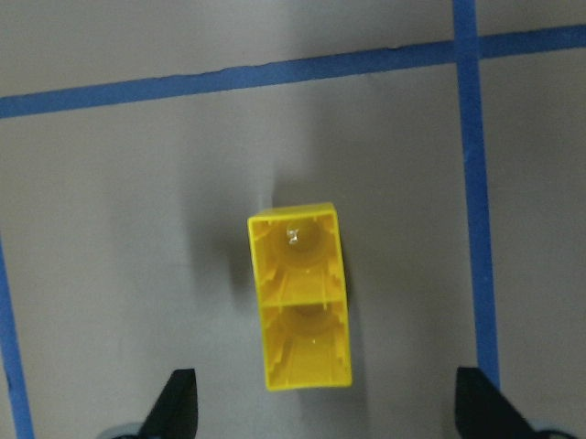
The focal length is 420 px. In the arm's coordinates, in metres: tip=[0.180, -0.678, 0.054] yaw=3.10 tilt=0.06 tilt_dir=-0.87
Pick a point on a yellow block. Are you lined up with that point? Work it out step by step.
Yellow block: pixel (296, 334)
Where the gripper would land: (328, 373)
Error right in the picture ≈ -0.012 m
Error up in the picture ≈ 0.008 m
Picture right, in the arm's axes = (cos(yaw), sin(yaw)) = (cos(3.10), sin(3.10)) = (-0.999, 0.042)
Picture up, in the arm's axes = (-sin(yaw), cos(yaw)) = (-0.042, -0.999)
Move = error right · picture right + error up · picture up = -0.012 · (-0.999, 0.042) + 0.008 · (-0.042, -0.999) = (0.012, -0.008) m
New position = tip + move = (0.180, -0.678) + (0.012, -0.008) = (0.192, -0.686) m
Length of the move = √(0.012² + (-0.008)²) = 0.014 m
Lined up (within 0.02 m)? 0.014 < 0.02, so yes
